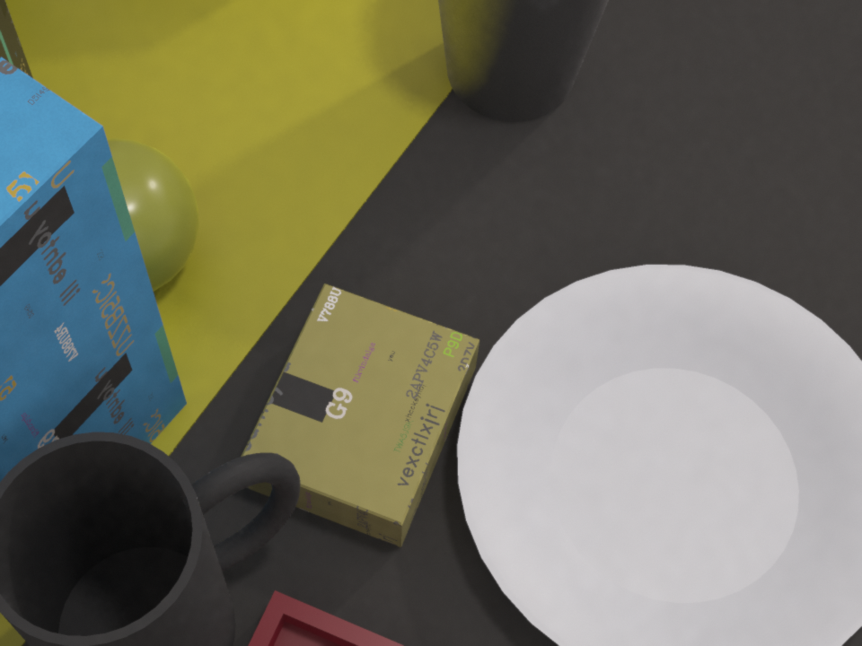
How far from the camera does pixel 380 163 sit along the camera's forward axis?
0.629 m

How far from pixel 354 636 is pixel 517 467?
91 millimetres

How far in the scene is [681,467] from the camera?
56.7 cm

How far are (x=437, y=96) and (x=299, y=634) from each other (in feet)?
0.818

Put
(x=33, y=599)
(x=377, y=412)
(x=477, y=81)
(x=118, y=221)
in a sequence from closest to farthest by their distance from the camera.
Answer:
(x=118, y=221) → (x=33, y=599) → (x=377, y=412) → (x=477, y=81)

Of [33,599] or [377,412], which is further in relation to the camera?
[377,412]

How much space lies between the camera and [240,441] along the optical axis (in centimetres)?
57.1

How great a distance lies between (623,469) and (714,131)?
0.559ft

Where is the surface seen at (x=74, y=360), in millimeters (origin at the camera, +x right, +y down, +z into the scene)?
(-116, 12, 468)

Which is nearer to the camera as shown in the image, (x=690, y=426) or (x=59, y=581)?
(x=59, y=581)

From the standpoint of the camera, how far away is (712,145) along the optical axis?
640 mm

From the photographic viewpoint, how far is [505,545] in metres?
0.536

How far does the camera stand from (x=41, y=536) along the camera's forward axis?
1.592 feet

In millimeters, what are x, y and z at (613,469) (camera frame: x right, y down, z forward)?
(72, 58, 566)

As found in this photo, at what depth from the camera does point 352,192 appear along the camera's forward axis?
622mm

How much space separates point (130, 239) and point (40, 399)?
61mm

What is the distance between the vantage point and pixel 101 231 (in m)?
0.434
